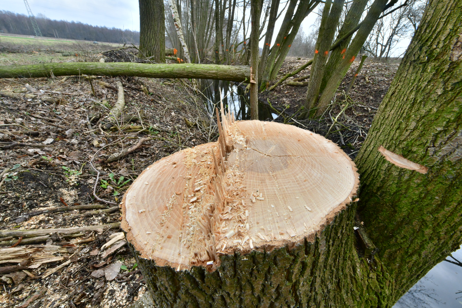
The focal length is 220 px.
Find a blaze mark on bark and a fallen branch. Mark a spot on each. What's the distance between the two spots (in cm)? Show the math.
Blaze mark on bark: pixel (402, 161), depth: about 58.4 cm
Fallen branch: pixel (60, 209), depth: about 90.0 cm
Gap in the image plane: about 115.4 cm
Depth gap = 90.0 - 58.4 = 31.6 cm
Distance = sqrt(gap in the image plane^2 + depth gap^2) = sqrt(115.4^2 + 31.6^2) = 119.6 cm
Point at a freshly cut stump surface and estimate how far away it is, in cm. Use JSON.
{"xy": [238, 195], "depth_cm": 53.3}
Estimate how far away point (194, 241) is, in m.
0.506
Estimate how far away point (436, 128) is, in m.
0.528
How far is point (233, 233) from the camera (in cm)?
47.7
